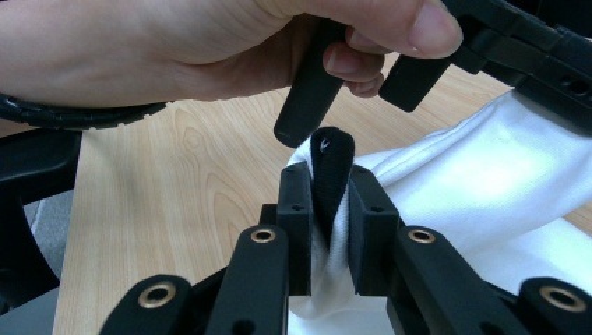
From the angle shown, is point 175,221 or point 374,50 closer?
point 374,50

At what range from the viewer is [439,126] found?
0.932ft

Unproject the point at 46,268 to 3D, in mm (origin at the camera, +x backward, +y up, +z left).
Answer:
(-417, -141, 344)

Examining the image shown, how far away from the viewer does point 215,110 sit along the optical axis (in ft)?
1.229

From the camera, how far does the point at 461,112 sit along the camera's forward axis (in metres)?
0.294

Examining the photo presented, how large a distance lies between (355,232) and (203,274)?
15.8cm

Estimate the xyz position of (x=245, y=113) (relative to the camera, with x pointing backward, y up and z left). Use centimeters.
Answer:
(-35.9, 6.3, 6.0)

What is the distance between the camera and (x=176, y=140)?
339 millimetres

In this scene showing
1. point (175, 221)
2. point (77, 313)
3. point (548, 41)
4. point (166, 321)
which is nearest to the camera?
point (166, 321)

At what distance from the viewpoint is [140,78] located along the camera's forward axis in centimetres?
12.5

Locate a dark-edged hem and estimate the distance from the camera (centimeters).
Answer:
(333, 164), 8.9 centimeters

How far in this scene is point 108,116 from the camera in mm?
141

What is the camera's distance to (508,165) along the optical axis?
9.9 cm

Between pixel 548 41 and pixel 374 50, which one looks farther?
pixel 374 50

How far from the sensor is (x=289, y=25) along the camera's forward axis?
0.139 meters

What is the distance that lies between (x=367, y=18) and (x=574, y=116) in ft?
0.294

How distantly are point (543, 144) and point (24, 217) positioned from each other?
0.498 metres

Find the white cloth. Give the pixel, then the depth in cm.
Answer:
(489, 182), 9.7 cm

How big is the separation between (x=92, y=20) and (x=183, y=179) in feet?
0.627
